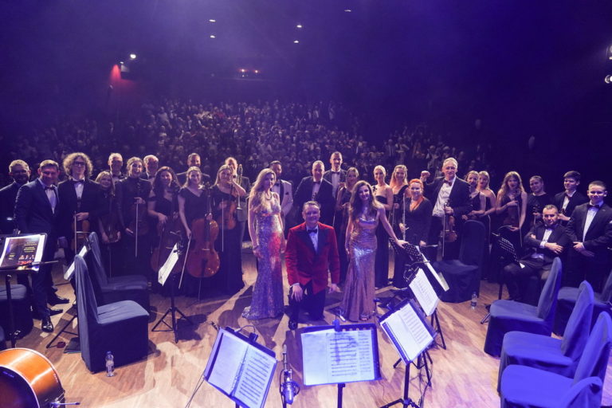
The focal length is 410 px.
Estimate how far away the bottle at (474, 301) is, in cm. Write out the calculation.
Opposite edges: (474, 291), (473, 309)
True size ≈ 20.7 cm
Size in pixels = sqrt((474 - 473)^2 + (309 - 291)^2) = 18 px
Distance = focal length * true size / size in pixels = 410 * 20.7 / 18 = 471.5 cm
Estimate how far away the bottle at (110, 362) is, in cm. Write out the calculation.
Opposite edges: (109, 351), (109, 376)
True size ≈ 22.3 cm
Size in pixels = 376 - 351 = 25 px
Distance = focal length * true size / size in pixels = 410 * 22.3 / 25 = 365.7 cm
